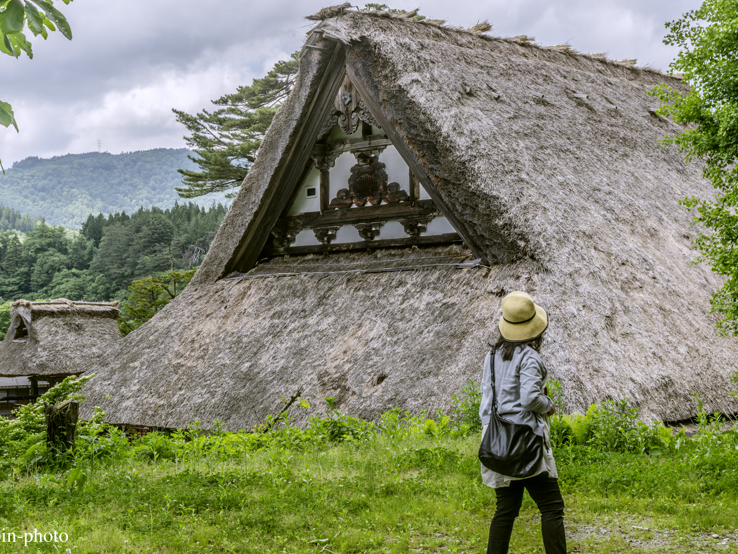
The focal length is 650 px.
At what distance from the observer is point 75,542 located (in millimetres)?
4205

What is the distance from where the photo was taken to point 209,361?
9.71 meters

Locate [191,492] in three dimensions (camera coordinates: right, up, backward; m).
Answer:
(-1.42, -1.72, -5.21)

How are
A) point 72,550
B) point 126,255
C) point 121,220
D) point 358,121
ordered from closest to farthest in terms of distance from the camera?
point 72,550 → point 358,121 → point 126,255 → point 121,220

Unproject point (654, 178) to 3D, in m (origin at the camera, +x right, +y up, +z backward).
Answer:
(4.53, 1.56, -10.48)

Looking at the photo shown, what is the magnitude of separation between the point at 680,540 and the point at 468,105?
6.48 m

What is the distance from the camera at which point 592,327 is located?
6.80 meters

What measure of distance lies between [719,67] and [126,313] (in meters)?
30.3

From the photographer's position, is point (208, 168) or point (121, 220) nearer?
point (208, 168)

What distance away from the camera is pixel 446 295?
8177 mm

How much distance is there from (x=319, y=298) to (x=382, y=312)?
137 centimetres

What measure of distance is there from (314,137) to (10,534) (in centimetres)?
739

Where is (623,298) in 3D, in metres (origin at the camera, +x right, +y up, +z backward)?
(2.83, -0.24, -7.35)

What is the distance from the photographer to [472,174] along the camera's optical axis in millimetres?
8050

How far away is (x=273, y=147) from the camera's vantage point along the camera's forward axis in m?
11.1

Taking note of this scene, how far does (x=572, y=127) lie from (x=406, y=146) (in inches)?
124

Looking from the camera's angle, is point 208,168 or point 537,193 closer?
point 537,193

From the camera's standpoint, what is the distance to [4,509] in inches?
195

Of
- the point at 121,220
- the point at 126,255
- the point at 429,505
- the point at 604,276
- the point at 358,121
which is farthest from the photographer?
the point at 121,220

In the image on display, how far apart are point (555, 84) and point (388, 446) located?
8153 millimetres

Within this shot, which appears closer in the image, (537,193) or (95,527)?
(95,527)

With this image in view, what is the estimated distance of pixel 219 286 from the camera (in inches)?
454

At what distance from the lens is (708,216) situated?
20.5ft
